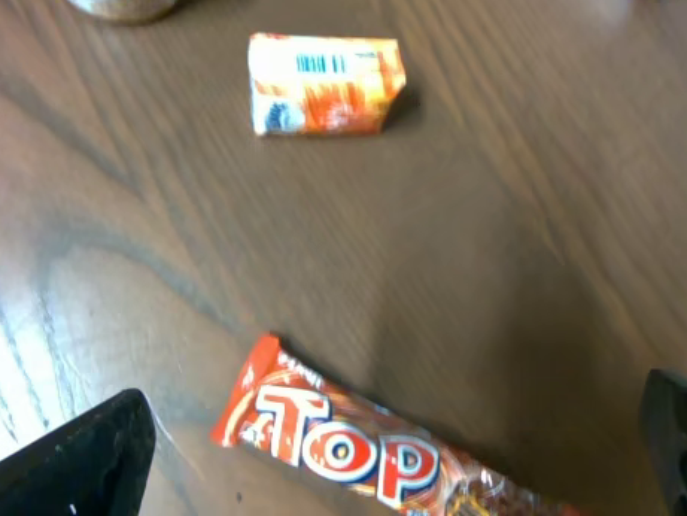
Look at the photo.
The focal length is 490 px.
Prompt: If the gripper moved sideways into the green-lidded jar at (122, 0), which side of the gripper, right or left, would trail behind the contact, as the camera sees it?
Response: Right.

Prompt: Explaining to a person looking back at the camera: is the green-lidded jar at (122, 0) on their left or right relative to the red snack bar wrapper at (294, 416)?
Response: Right.

